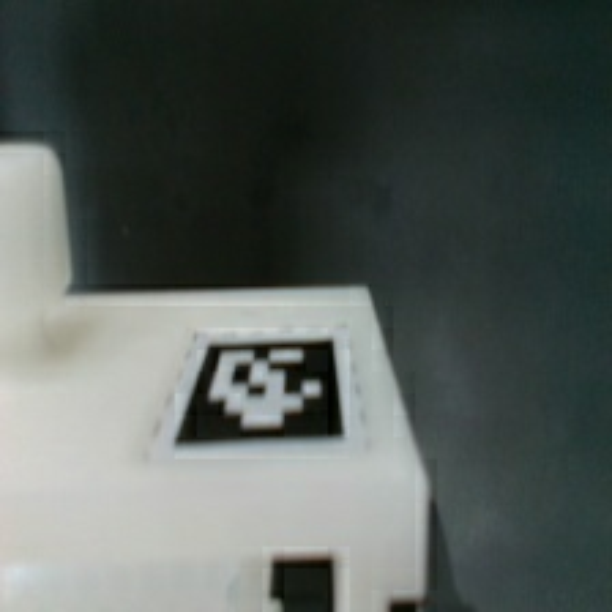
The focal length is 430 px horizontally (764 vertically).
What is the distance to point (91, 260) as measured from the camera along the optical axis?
13.3 centimetres

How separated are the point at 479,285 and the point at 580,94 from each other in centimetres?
4.1

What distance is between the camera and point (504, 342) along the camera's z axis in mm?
139

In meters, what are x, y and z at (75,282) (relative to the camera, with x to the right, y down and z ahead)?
(-0.073, -0.003, 0.134)

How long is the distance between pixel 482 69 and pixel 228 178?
7.6 cm

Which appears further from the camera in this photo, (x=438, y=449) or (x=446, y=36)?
(x=438, y=449)

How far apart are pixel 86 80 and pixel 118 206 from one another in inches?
0.84

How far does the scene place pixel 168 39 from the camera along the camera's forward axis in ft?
0.397

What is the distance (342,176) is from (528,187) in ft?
0.183

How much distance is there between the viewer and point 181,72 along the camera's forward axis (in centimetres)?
12.3

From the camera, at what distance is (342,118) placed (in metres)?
0.126

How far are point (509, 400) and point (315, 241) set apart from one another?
71mm

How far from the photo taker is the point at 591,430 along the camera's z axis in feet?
0.477

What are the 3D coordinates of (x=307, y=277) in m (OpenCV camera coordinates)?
(-0.001, -0.004, 0.134)

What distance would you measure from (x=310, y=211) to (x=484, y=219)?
0.053 m

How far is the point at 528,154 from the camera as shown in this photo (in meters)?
0.128

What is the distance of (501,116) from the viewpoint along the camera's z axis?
0.414ft

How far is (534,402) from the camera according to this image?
0.143 metres

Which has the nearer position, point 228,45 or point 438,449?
point 228,45

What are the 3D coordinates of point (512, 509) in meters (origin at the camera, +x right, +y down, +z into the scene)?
(0.070, 0.041, 0.151)

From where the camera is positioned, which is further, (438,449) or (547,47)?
(438,449)
